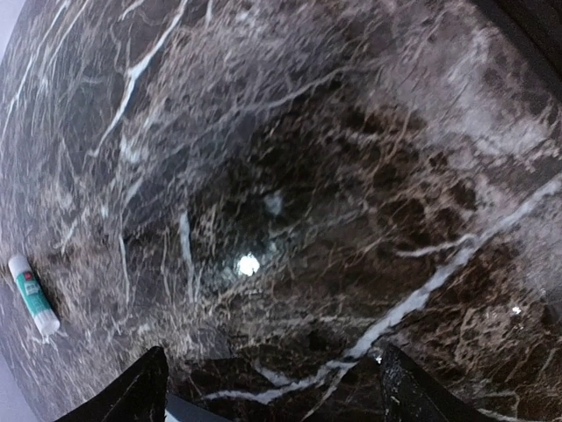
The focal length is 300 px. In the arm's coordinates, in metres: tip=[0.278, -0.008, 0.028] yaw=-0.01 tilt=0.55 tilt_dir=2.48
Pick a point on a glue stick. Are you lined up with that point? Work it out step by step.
Glue stick: pixel (47, 323)
Spot straight below the gripper: (295, 338)
Offset right in the picture: about -0.234 m
Offset up in the picture: about -0.063 m, after correcting for the viewing angle (in raw pixels, the point is above the landing spot)
Picture right, in the arm's axes = (cos(yaw), sin(yaw)) = (cos(-0.01), sin(-0.01)) = (1.000, -0.010)
Picture up, in the arm's axes = (-sin(yaw), cos(yaw)) = (0.010, 1.000)
Move = offset right * picture right + offset up * picture up = -0.234 * (1.000, -0.010) + (-0.063) * (0.010, 1.000) = (-0.235, -0.061) m
Goal = tip + move = (0.278, -0.008) + (-0.235, -0.061) = (0.043, -0.069) m
Distance to move = sqrt((-0.235)^2 + (-0.061)^2) = 0.243 m
Lined up (within 0.02 m)? 0.243 >= 0.02, so no
